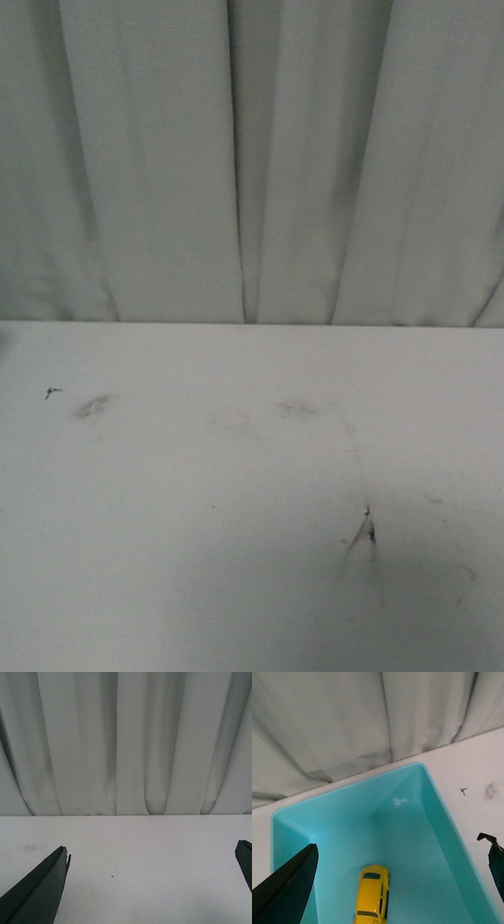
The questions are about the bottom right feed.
the turquoise bin at (x=443, y=814) left/right from fingers - Right: 77 mm
TCP approach offset of the turquoise bin at (x=443, y=814) - 159 mm
range to the yellow beetle toy at (x=371, y=895) - 289 mm
horizontal and vertical end effector correction for the yellow beetle toy at (x=371, y=895) - Left: 20 mm and down: 189 mm
